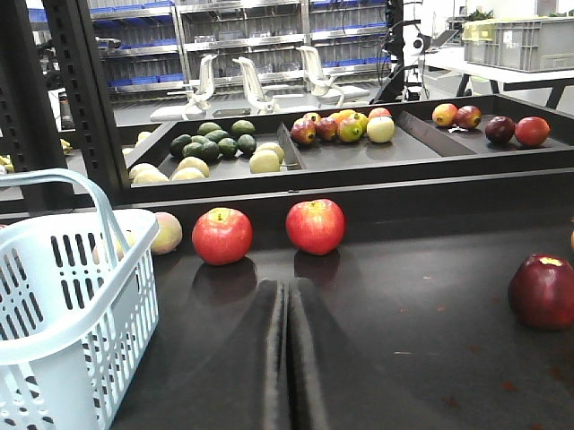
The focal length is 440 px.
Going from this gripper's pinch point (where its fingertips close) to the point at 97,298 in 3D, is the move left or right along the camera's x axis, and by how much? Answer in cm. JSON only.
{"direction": "left", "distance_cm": 15.7}

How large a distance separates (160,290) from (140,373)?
7.00 inches

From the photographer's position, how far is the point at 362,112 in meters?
1.555

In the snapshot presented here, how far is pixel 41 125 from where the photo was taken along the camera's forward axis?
843 millimetres

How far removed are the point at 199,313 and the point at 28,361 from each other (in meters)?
0.284

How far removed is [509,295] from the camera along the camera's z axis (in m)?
0.531

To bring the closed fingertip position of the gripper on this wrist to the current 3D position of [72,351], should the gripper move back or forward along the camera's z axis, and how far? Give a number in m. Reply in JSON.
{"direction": "forward", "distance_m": 0.241}

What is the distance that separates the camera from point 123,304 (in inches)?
17.99

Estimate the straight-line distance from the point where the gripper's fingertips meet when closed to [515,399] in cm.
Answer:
41.3

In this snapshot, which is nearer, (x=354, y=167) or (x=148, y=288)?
(x=148, y=288)

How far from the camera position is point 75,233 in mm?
581

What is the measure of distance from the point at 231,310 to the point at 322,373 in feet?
1.826

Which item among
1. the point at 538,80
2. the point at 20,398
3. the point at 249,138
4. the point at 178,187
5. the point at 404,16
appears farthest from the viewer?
the point at 404,16

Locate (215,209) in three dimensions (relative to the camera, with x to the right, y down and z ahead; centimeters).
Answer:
(-11.4, 1.2, 74.9)

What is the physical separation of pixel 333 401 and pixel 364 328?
0.508 m

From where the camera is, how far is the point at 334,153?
1289mm

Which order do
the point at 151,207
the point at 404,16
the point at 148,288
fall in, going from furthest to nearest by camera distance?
the point at 404,16 → the point at 151,207 → the point at 148,288

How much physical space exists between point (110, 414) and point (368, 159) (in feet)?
3.056

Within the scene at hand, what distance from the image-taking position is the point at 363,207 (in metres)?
0.827

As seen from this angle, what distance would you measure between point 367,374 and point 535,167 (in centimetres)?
99.3

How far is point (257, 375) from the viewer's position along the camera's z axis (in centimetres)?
7.2

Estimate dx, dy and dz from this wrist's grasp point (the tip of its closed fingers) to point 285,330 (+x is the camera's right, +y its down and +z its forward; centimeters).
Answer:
(0.1, 0.2, -1.1)

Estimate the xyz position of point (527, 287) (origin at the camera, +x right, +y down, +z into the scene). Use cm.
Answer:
(27.6, 9.6, 50.2)

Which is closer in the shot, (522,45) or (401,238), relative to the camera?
(401,238)

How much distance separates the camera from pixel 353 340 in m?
0.528

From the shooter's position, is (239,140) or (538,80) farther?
(538,80)

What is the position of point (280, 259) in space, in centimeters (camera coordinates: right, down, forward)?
(-0.5, 9.5, 73.6)
